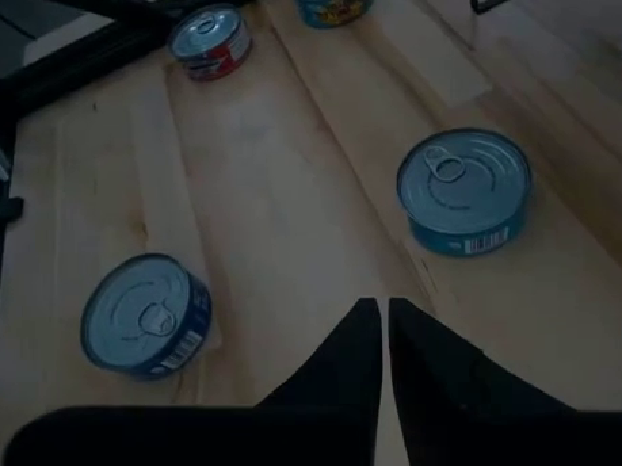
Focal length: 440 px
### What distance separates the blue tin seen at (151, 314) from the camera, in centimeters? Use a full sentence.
The distance between the lens and the blue tin seen at (151, 314) is 30.6 cm.

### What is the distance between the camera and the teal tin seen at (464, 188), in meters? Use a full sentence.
The teal tin seen at (464, 188) is at a depth of 0.279 m.

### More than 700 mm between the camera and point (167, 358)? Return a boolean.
False

